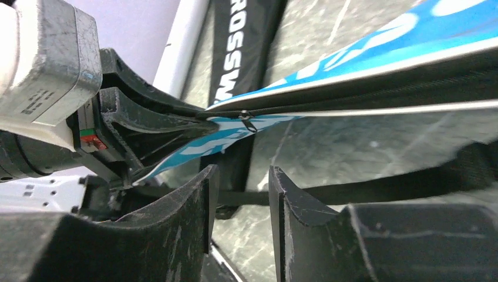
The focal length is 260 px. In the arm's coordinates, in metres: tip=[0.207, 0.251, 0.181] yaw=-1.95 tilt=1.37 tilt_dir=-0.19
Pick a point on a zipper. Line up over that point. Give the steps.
Zipper: at (326, 106)
Spot straight below the gripper: (360, 208)
Error right in the image ≈ 0.048 m, ignoring height (the point only appears left of the landing spot because of the viewpoint)
Error up in the image ≈ 0.031 m
Image right, in the arm's axes = (cos(yaw), sin(yaw)) = (cos(-1.95), sin(-1.95)) = (-0.370, -0.929)
Image up, in the arm's axes = (-sin(yaw), cos(yaw)) = (0.929, -0.370)
Move = error right · image right + error up · image up = 0.048 · (-0.370, -0.929) + 0.031 · (0.929, -0.370) = (0.011, -0.056) m
New position = tip + move = (0.207, 0.251) + (0.011, -0.056) = (0.218, 0.195) m
Length of the move = √(0.011² + (-0.056)²) = 0.057 m
Lined up to begin with (within 0.02 m)? 0.057 ≥ 0.02, so no
